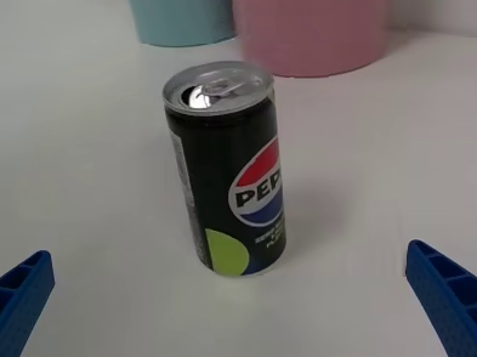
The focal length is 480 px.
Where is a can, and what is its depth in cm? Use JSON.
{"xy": [225, 136], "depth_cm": 20.8}
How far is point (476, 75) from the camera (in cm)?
40.7
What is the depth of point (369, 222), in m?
0.276
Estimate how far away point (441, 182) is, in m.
0.298
